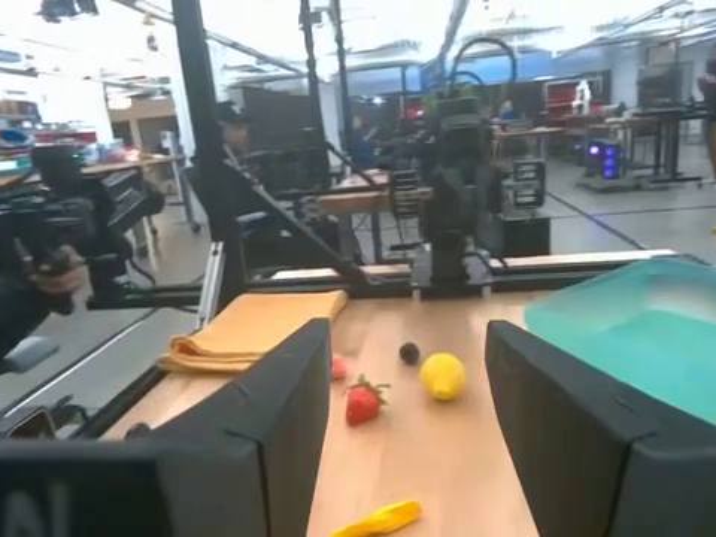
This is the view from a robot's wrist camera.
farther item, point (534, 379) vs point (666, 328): point (666, 328)
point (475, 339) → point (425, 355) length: 7.2 centimetres
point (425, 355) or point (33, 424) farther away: point (425, 355)
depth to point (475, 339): 60.0 centimetres
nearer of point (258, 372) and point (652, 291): point (258, 372)
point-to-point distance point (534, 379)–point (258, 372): 4.6 centimetres
